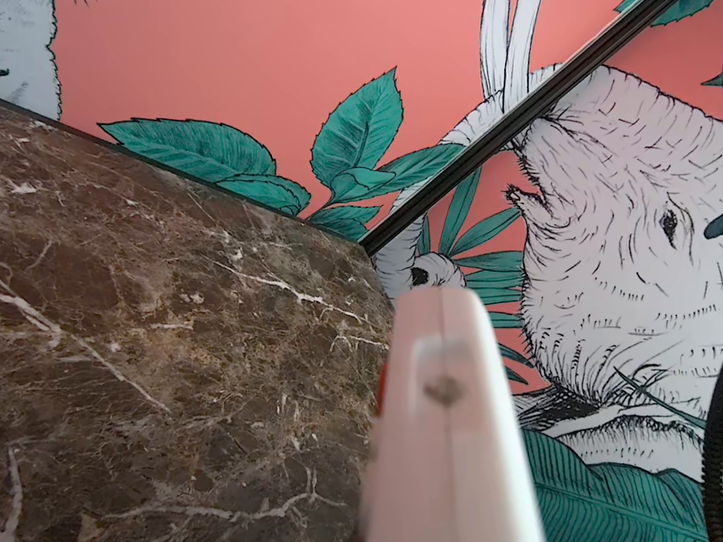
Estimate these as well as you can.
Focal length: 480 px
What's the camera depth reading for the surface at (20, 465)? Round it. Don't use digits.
thirty-one centimetres
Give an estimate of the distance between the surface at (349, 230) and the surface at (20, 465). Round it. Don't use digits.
seventy centimetres
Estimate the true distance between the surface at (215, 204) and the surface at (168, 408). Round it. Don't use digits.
twenty-nine centimetres
